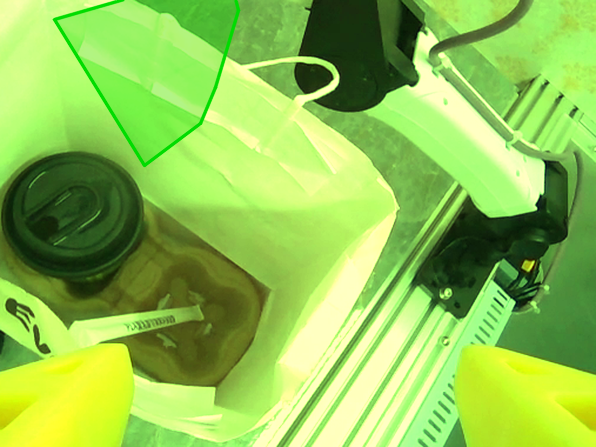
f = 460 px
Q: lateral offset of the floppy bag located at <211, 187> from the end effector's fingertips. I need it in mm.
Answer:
left: 58 mm
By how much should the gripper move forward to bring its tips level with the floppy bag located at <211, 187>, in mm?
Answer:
around 223 mm
